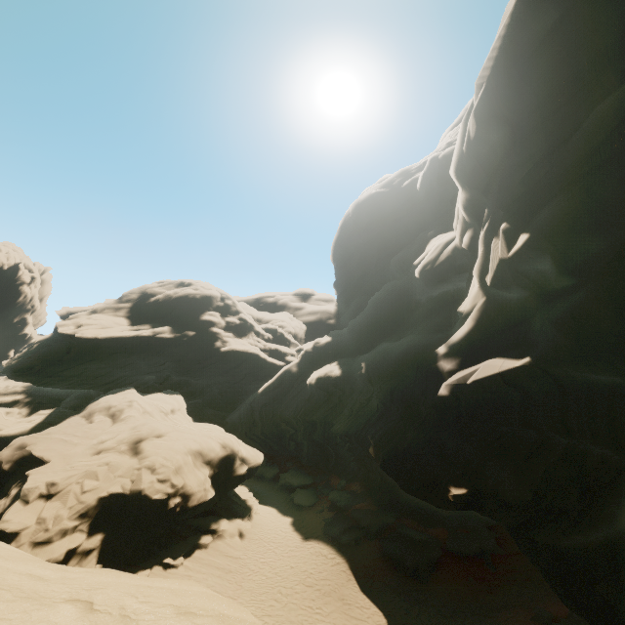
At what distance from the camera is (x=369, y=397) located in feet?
104

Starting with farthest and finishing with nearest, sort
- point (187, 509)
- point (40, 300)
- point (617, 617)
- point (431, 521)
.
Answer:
1. point (40, 300)
2. point (431, 521)
3. point (187, 509)
4. point (617, 617)

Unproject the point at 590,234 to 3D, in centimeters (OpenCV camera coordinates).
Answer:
(1106, -309, 1244)

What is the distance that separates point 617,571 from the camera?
1133 centimetres

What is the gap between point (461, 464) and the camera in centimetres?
1831

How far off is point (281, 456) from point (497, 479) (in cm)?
3158

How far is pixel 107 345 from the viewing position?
35.9 meters

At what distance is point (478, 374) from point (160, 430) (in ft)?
76.4

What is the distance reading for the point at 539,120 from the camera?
50.7 ft

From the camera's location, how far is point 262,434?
4206cm

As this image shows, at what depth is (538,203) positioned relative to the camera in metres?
14.9

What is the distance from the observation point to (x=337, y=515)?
2667 centimetres

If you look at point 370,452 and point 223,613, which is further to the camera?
point 370,452

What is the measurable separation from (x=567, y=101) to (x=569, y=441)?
16157 mm

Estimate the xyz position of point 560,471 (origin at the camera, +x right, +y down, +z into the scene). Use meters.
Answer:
(11.78, 7.55, 14.88)

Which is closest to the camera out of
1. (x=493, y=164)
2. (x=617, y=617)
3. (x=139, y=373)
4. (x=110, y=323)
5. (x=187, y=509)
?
(x=617, y=617)

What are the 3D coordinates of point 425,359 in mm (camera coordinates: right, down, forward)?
(9390, 3943, 26016)

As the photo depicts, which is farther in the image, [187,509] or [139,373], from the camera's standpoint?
[139,373]

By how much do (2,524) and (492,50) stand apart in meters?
35.7

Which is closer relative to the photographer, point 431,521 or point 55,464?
point 55,464

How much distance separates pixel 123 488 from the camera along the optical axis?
1945cm

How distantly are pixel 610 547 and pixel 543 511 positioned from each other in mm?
3156

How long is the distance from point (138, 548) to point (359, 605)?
1307 centimetres
